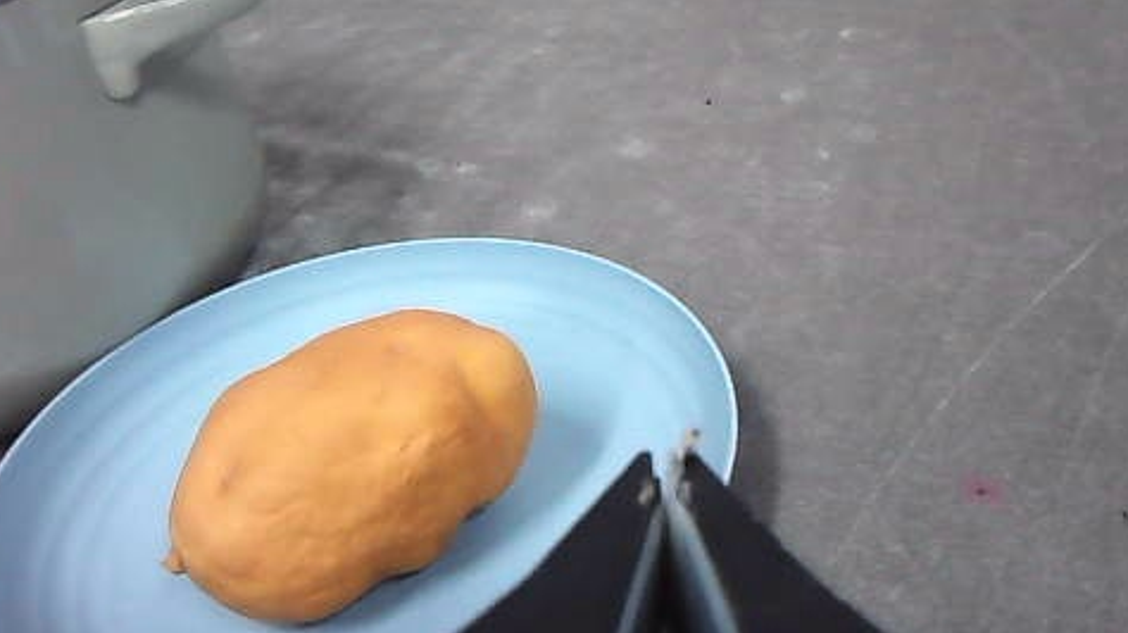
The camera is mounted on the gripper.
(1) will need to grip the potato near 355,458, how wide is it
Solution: 2.4 in
